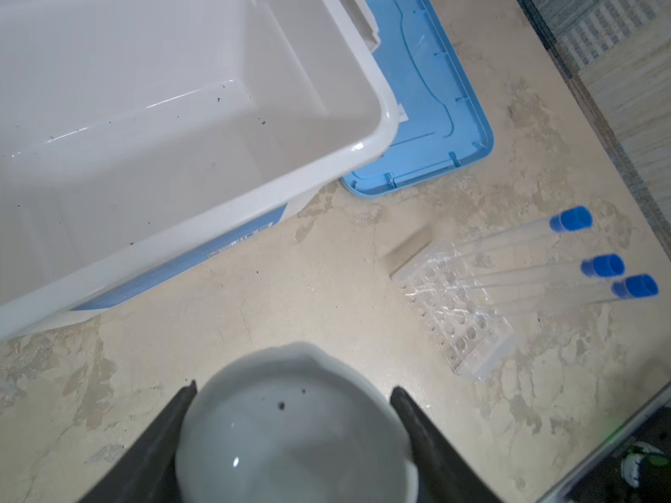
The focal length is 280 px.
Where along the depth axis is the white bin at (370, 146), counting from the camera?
0.182 meters
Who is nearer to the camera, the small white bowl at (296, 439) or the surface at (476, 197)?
The small white bowl at (296, 439)
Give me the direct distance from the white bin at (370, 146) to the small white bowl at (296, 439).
0.156 meters
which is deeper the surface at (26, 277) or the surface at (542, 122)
The surface at (542, 122)
